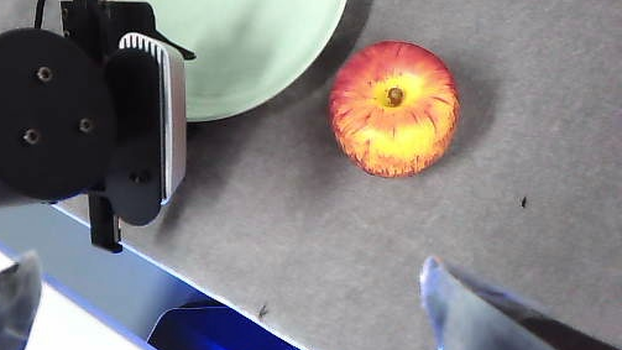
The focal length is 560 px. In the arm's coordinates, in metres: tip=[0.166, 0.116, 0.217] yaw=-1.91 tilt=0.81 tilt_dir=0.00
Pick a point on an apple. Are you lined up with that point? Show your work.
Apple: at (393, 109)
Going straight down, the gripper lands at: (355, 341)
Error right in the picture ~ 0.037 m
Error up in the picture ~ 0.109 m
Picture right, in the arm's axes = (cos(yaw), sin(yaw)) = (cos(-1.91), sin(-1.91)) = (-0.333, -0.943)
Picture up, in the arm's axes = (-sin(yaw), cos(yaw)) = (0.943, -0.333)
Move = error right * picture right + error up * picture up = 0.037 * (-0.333, -0.943) + 0.109 * (0.943, -0.333) = (0.090, -0.071) m
New position = tip + move = (0.166, 0.116) + (0.090, -0.071) = (0.256, 0.045) m
Distance to move = sqrt(0.090**2 + (-0.071)**2) = 0.115 m
Lined up (within 0.02 m)? 0.115 >= 0.02, so no
